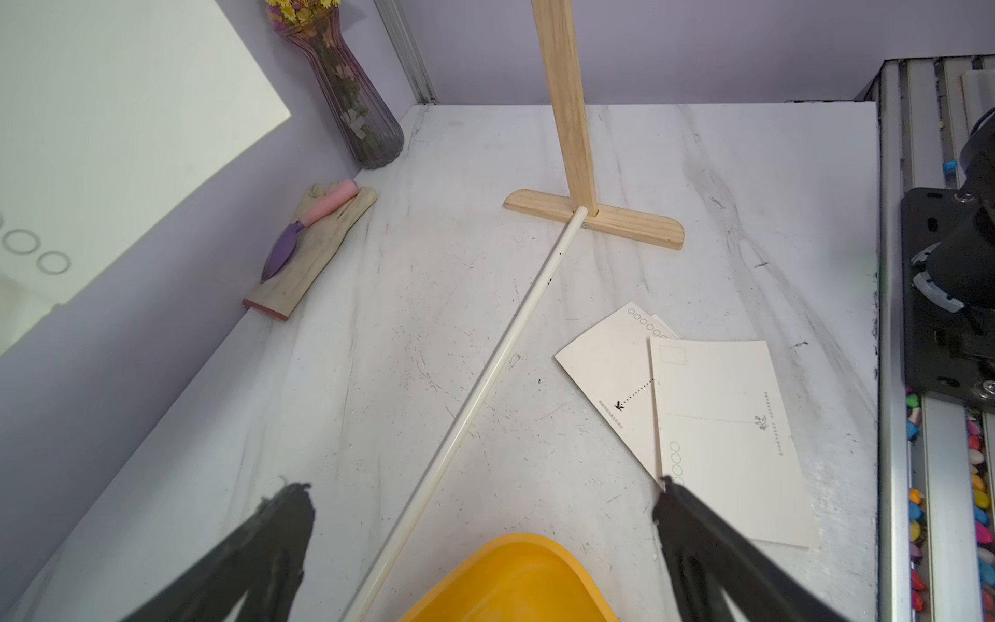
Query: Would lining up on the thin white rod at (447, 450) mean heading right? (yes/no)
Result: No
Query: If the gripper moves 300 millimetres in the direction it points, is it still short of the thin white rod at (447, 450), or not? (yes/no)
Result: No
